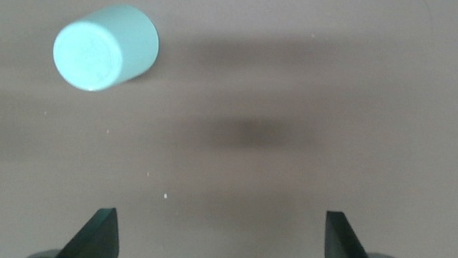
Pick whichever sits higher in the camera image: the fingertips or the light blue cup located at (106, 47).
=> the light blue cup located at (106, 47)
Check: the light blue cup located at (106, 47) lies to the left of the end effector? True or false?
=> true
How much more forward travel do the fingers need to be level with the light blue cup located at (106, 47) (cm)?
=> 12.4 centimeters
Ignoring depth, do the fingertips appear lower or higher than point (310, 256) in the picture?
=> higher
